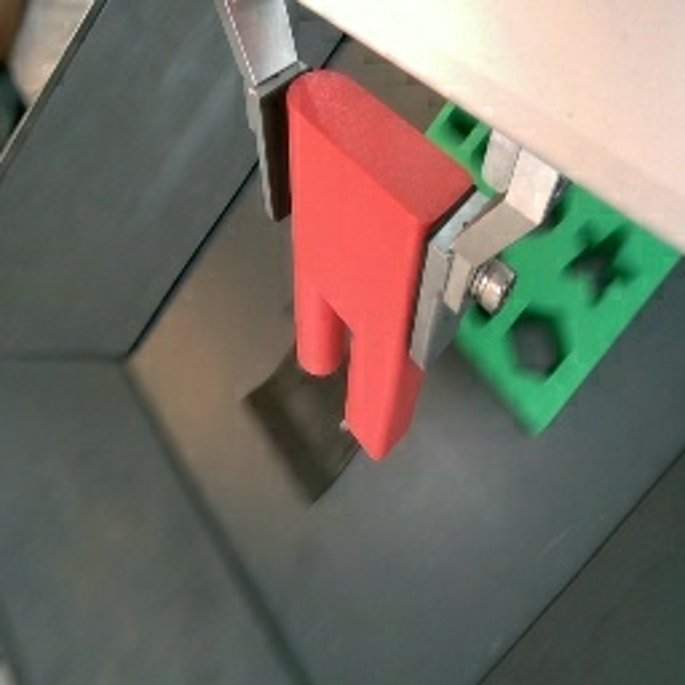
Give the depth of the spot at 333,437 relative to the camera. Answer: 47.0 centimetres
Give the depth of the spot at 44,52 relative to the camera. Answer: 60.0 centimetres
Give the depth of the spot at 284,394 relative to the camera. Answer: 49.2 centimetres
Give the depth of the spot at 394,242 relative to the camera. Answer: 11.9 centimetres
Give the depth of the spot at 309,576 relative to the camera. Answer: 47.0 centimetres
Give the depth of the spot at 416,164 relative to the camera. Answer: 11.7 centimetres
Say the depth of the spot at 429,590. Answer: 43.0 centimetres
